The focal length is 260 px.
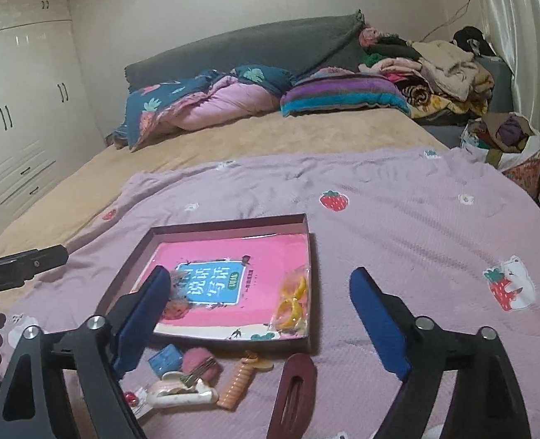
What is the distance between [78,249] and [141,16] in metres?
2.511

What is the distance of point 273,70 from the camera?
1222mm

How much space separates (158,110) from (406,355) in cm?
144.0

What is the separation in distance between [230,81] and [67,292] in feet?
4.303

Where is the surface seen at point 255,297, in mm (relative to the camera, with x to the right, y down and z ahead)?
(-19, 108, 341)

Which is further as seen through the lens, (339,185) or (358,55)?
(358,55)

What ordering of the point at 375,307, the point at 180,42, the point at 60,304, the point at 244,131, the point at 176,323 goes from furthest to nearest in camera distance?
the point at 180,42
the point at 244,131
the point at 60,304
the point at 176,323
the point at 375,307

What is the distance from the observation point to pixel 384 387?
20.1 centimetres

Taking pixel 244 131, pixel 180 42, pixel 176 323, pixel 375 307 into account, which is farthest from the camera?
pixel 180 42

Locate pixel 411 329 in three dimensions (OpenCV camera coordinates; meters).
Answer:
(0.049, 0.039, 0.072)

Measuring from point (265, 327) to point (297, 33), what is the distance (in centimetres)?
210.1

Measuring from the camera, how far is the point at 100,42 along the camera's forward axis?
5.830ft

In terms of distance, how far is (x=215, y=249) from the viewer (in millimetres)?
443

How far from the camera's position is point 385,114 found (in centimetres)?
96.3

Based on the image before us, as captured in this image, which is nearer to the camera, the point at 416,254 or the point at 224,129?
the point at 416,254

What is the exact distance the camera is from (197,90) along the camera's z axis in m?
1.233

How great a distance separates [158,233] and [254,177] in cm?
28.4

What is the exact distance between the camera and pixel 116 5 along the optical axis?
154.7 centimetres

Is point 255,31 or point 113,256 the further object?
point 255,31

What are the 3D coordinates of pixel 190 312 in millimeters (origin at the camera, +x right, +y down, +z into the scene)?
(-110, 134, 333)

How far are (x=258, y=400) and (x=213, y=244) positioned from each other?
11.49 inches

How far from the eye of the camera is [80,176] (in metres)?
1.158

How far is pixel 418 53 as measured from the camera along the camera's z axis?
129.2 cm
